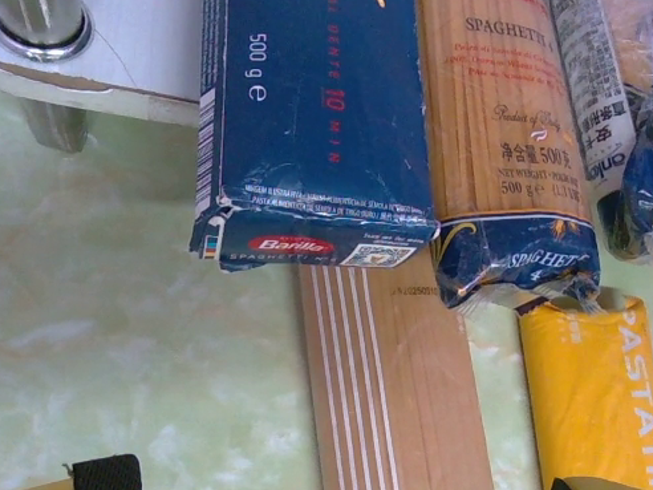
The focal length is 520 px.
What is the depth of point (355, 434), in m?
0.219
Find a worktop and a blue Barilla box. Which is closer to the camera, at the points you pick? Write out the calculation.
Worktop: pixel (68, 319), depth ≈ 20.8 cm
Blue Barilla box: pixel (307, 121), depth ≈ 15.1 cm
Compare the depths: 15.1 < 20.8
Closer to the camera: blue Barilla box
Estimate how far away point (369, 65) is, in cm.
16.5
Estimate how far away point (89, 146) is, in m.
0.228
